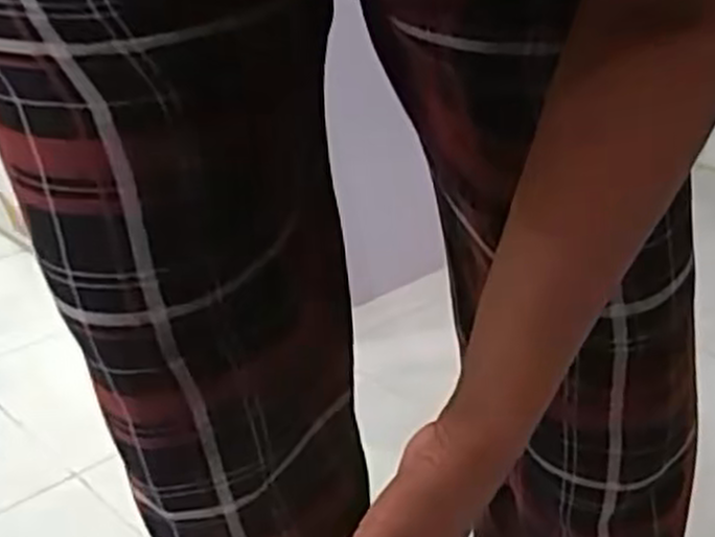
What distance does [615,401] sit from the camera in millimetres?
477

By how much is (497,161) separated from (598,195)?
4.32 inches

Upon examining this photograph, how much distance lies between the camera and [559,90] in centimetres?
38.3

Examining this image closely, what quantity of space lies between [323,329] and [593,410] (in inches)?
7.29

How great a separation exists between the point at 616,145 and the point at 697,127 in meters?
0.036

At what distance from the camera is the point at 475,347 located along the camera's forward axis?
389 millimetres

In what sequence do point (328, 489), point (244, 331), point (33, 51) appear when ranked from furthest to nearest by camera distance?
point (328, 489) → point (244, 331) → point (33, 51)

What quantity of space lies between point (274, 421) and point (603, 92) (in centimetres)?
29.0

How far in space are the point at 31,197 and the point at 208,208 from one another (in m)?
0.085

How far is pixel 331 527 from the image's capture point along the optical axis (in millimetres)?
597

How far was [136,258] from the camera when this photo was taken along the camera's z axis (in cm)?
46.7

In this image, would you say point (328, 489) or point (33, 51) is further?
point (328, 489)

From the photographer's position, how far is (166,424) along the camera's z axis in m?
0.509

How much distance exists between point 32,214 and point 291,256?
0.135 m

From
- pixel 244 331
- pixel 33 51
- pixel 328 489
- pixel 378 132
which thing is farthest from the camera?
pixel 378 132

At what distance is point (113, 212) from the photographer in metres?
0.463

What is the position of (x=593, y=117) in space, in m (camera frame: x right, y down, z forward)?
(0.106, -0.068, 0.370)

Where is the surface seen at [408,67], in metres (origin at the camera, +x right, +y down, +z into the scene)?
(0.033, -0.116, 0.507)

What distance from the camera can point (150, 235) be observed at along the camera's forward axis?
18.33 inches

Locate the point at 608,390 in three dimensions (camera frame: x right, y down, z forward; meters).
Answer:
(0.149, 0.072, 0.473)

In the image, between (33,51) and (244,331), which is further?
(244,331)

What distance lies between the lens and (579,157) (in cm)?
37.3
